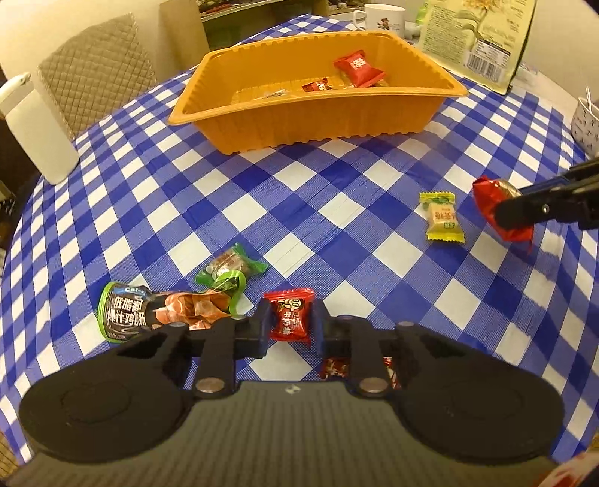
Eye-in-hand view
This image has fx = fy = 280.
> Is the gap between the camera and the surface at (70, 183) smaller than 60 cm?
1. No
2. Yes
2
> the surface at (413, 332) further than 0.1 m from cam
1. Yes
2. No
2
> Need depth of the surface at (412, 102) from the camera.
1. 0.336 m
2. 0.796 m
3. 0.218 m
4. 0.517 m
3
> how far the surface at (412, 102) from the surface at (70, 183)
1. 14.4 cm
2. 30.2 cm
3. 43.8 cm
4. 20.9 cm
3
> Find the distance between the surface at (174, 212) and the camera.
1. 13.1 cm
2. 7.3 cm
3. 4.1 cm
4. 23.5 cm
4
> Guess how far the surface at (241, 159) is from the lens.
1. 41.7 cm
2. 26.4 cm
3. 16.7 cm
2
